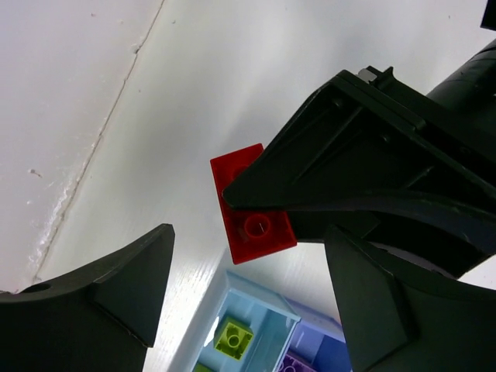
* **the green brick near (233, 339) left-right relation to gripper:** Left.
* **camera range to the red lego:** 15 cm.
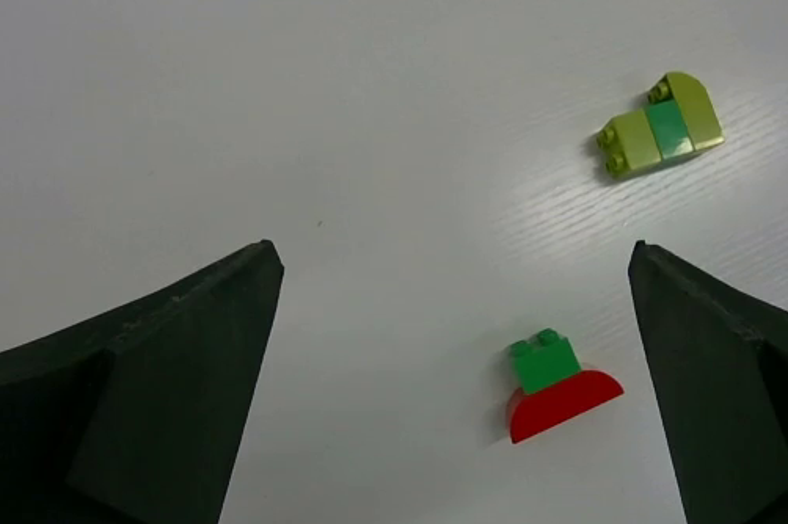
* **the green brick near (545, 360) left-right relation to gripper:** Right.
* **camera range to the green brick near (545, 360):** 31 cm.
